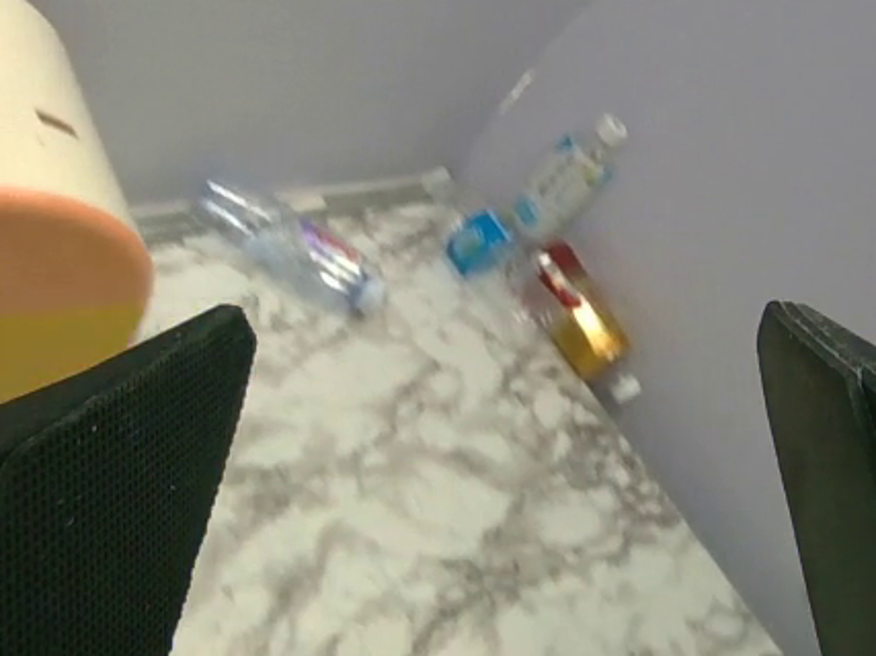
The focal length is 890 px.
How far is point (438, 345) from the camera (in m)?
0.86
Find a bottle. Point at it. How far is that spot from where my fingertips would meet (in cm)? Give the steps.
Where the fingertips would meet: at (502, 321), depth ≈ 14.9 cm
Bottle: at (298, 251), depth ≈ 76.7 cm
Ahead = object depth - fingertip depth = 76.7 - 14.9 = 61.8 cm
Right of the fingertips ≈ -20.6 cm
Down from the fingertips ≈ 1.6 cm
Total distance = √(ahead² + right² + down²) = √(61.8² + (-20.6)² + 1.6²) = 65.2 cm
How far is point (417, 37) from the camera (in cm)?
81.3
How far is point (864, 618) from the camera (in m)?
0.10
